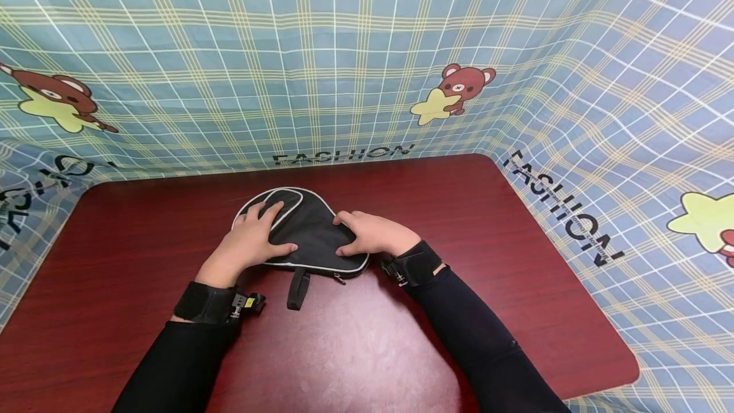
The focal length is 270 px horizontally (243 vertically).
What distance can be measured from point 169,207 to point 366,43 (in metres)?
0.545

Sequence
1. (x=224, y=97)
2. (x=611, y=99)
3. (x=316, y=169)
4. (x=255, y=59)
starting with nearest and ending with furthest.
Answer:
(x=255, y=59), (x=224, y=97), (x=611, y=99), (x=316, y=169)

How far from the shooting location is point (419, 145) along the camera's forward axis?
660mm

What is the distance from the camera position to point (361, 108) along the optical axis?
48.8cm

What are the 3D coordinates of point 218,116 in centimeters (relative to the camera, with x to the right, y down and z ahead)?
(-24.1, -16.2, 44.2)

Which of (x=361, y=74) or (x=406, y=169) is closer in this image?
(x=361, y=74)

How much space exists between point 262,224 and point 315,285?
0.155 metres

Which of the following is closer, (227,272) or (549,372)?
(227,272)

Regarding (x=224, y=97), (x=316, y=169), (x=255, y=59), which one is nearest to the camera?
(x=255, y=59)

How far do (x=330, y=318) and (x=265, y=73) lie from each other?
0.437 meters

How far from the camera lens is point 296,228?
52.3cm

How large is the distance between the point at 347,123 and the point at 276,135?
0.138m

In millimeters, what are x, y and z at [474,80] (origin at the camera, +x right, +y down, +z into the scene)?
(197, -251, 488)

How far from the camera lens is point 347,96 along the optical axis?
460 mm

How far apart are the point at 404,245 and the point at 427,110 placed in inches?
12.07

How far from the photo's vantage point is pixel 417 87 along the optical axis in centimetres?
47.7

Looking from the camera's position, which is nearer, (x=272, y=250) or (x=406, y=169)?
(x=272, y=250)

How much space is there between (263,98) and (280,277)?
34.1cm

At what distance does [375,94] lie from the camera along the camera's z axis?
18.29 inches

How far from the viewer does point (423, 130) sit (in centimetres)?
59.2

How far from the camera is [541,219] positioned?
0.643m

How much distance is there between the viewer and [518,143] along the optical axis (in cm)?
66.1

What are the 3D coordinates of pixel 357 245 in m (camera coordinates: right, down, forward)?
(-0.013, 0.074, 0.458)
